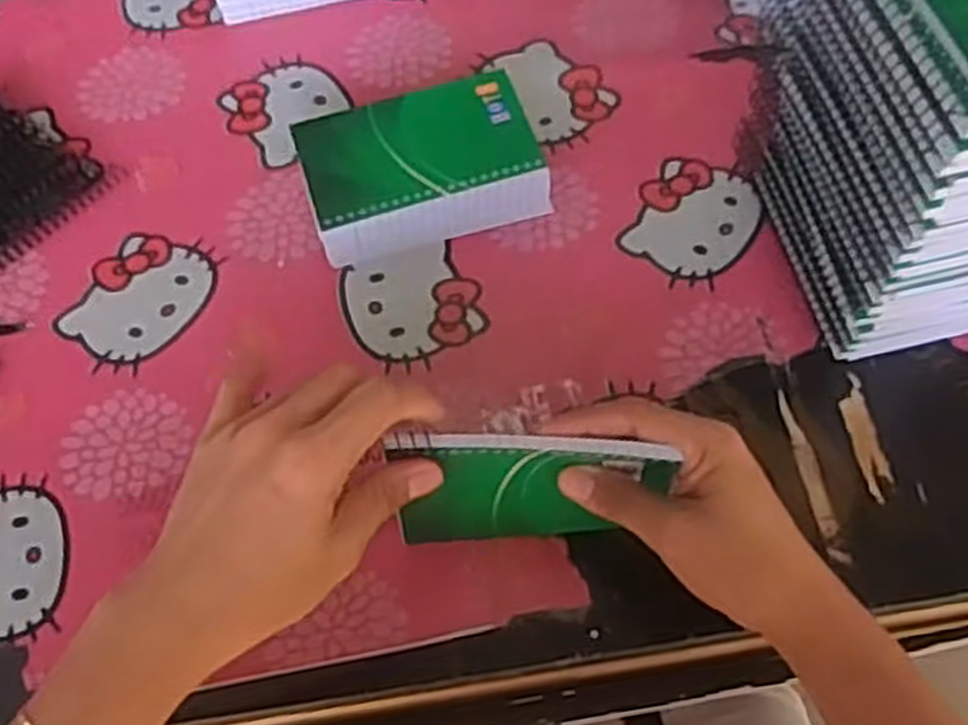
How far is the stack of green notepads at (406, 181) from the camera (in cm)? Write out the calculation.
Endpoints: (308, 198), (536, 137)
Actual size ≈ 13.5 cm
Apparent size = √((536 - 308)² + (198 - 137)²) = 236 px
Focal length ≈ 980 px
Depth = focal length × actual size / apparent size = 980 × 13.5 / 236 = 56.1 cm
